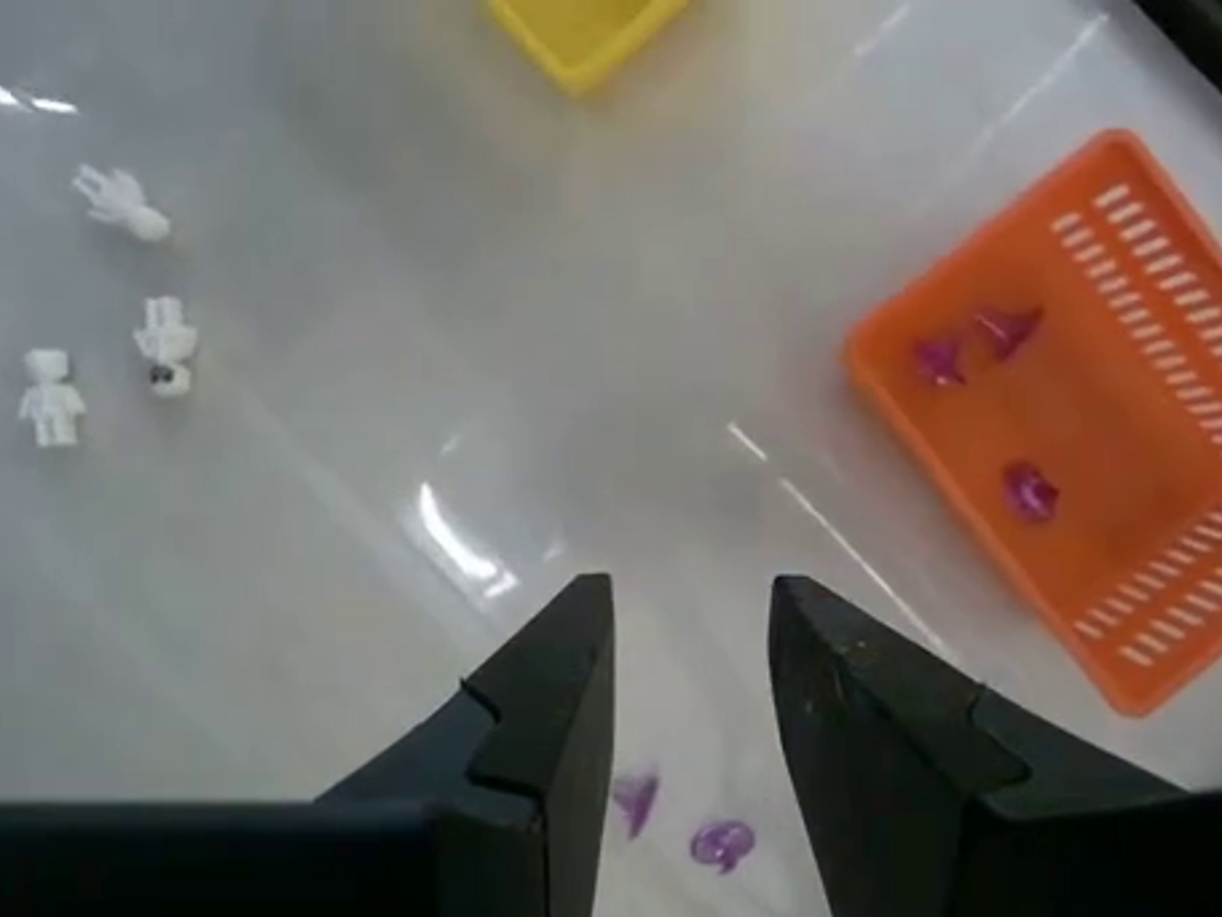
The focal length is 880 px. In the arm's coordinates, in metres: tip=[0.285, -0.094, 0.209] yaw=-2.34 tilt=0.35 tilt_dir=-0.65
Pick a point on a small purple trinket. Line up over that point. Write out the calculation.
Small purple trinket: at (1030, 492)
Where the gripper would land: (682, 523)
Gap right in the image ~ 0.129 m
Gap up in the image ~ 0.012 m
Image right, in the arm's axes = (cos(yaw), sin(yaw)) = (cos(-2.34), sin(-2.34)) = (-0.696, -0.718)
Image up, in the arm's axes = (-sin(yaw), cos(yaw)) = (0.718, -0.696)
Move = gap right * image right + gap up * image up = 0.129 * (-0.696, -0.718) + 0.012 * (0.718, -0.696) = (-0.081, -0.101) m
Goal = tip + move = (0.285, -0.094) + (-0.081, -0.101) = (0.204, -0.195) m
Length of the move = sqrt((-0.081)**2 + (-0.101)**2) = 0.129 m
Already lined up (within 0.02 m)? 0.129 >= 0.02, so no
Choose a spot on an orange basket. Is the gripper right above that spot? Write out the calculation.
Orange basket: at (1156, 403)
Where the gripper would land: (682, 523)
Gap right in the image ~ 0.177 m
Gap up in the image ~ 0.045 m
Image right, in the arm's axes = (cos(yaw), sin(yaw)) = (cos(-2.34), sin(-2.34)) = (-0.696, -0.718)
Image up, in the arm's axes = (-sin(yaw), cos(yaw)) = (0.718, -0.696)
Move = gap right * image right + gap up * image up = 0.177 * (-0.696, -0.718) + 0.045 * (0.718, -0.696) = (-0.091, -0.158) m
Goal = tip + move = (0.285, -0.094) + (-0.091, -0.158) = (0.194, -0.252) m
Length of the move = sqrt((-0.091)**2 + (-0.158)**2) = 0.182 m
Lined up (within 0.02 m)? 0.182 >= 0.02, so no
